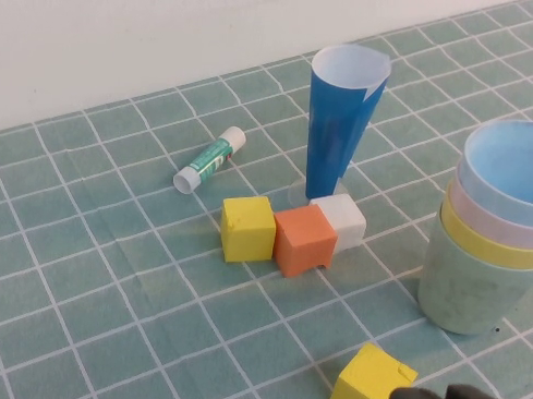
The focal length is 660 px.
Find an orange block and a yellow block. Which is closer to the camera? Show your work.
Orange block: pixel (306, 238), depth ≈ 48.1 cm
Yellow block: pixel (364, 386), depth ≈ 40.5 cm
Compare the depths: 40.5 < 48.1
Closer to the camera: yellow block
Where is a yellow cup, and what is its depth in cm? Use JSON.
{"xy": [503, 255], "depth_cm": 39.6}
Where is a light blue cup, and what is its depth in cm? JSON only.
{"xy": [495, 172], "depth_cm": 41.9}
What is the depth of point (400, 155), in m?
0.608
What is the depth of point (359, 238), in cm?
52.1
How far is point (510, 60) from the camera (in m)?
0.717
